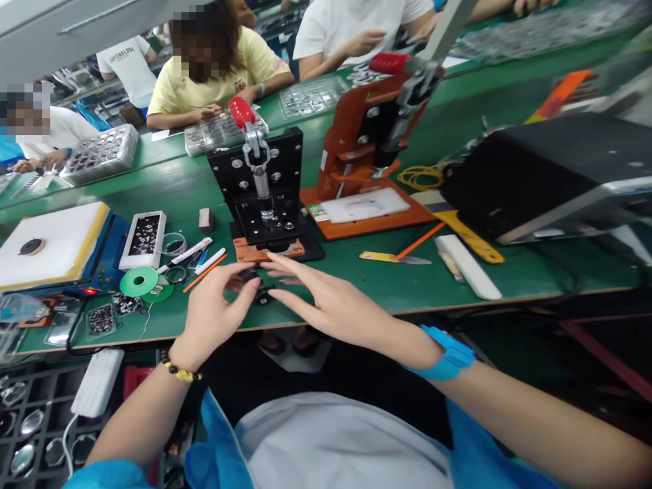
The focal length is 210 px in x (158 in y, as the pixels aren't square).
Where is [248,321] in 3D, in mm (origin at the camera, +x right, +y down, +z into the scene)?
(-118, 176, 350)

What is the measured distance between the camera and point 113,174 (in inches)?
20.59

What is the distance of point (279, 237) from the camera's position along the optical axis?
0.309m

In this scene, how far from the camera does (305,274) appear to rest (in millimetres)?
262

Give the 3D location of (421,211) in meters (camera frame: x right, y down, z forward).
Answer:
(0.139, -0.073, 0.475)

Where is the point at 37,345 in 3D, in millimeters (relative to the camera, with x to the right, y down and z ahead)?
(-526, 277, 214)

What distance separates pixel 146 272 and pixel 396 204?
0.458 metres

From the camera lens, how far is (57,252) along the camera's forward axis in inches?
7.62

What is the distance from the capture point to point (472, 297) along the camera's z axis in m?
0.419

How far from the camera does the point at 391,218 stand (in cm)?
45.9

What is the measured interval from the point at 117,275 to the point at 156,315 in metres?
0.132

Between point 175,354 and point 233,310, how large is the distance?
0.105m

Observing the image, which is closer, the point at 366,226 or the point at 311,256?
the point at 311,256

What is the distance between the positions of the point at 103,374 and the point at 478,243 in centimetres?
73.8

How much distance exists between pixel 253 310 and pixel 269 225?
19.1 centimetres

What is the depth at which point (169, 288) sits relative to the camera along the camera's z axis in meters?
0.326

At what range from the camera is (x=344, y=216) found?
445mm

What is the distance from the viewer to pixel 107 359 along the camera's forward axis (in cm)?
30.4

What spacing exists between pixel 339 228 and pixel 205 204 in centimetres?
33.3
